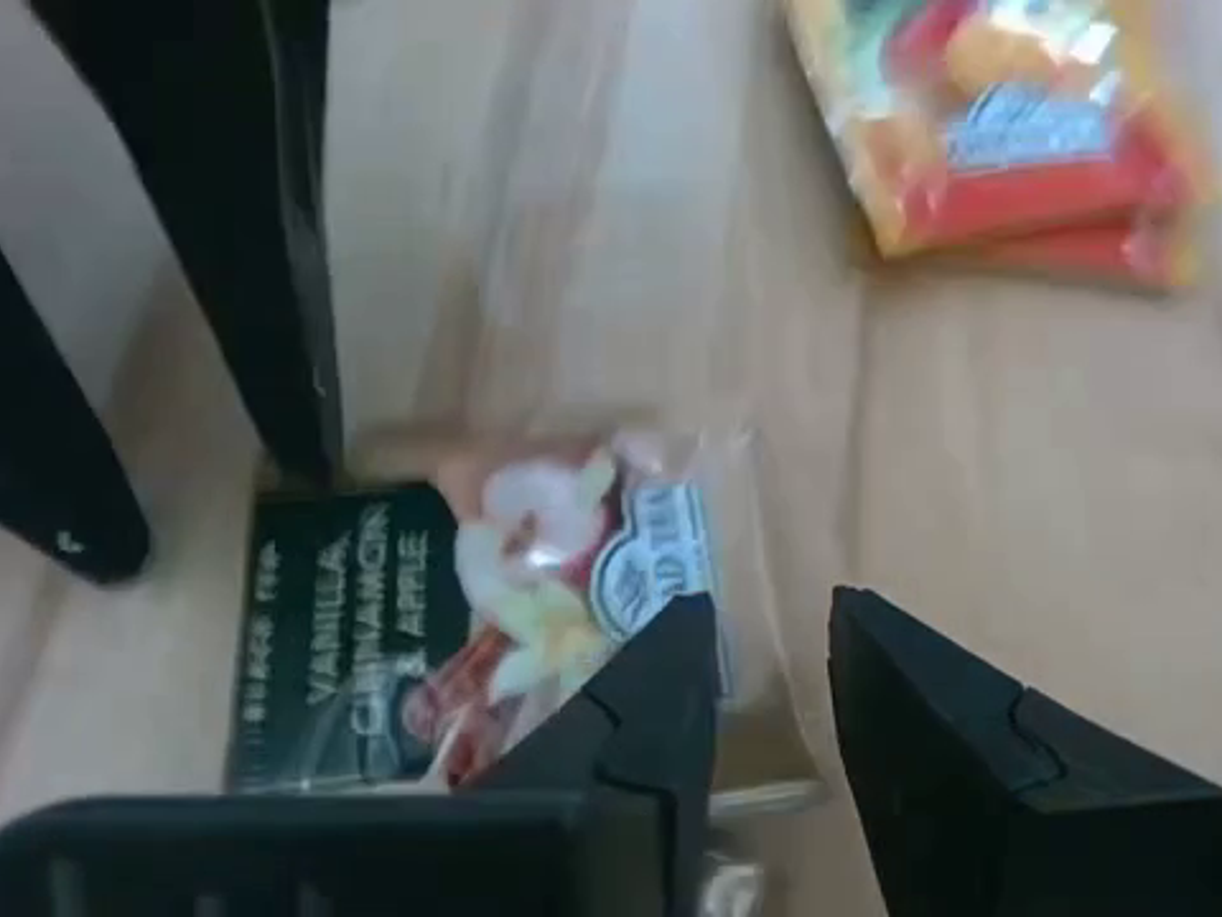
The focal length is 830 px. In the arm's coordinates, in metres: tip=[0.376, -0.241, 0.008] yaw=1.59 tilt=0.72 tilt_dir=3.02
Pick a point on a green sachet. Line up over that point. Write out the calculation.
Green sachet: pixel (467, 625)
Where the gripper would land: (751, 625)
Gap right in the image ≈ -0.040 m
Gap up in the image ≈ -0.001 m
Image right, in the arm's axes = (cos(yaw), sin(yaw)) = (cos(1.59), sin(1.59)) = (-0.019, 1.000)
Image up, in the arm's axes = (-sin(yaw), cos(yaw)) = (-1.000, -0.019)
Move = gap right × image right + gap up × image up = -0.040 × (-0.019, 1.000) + (-0.001) × (-1.000, -0.019) = (0.002, -0.040) m
Goal = tip + move = (0.376, -0.241) + (0.002, -0.040) = (0.378, -0.281) m
Distance to move = √(0.002² + (-0.040)²) = 0.040 m
Lined up already (within 0.02 m)? 0.040 ≥ 0.02, so no
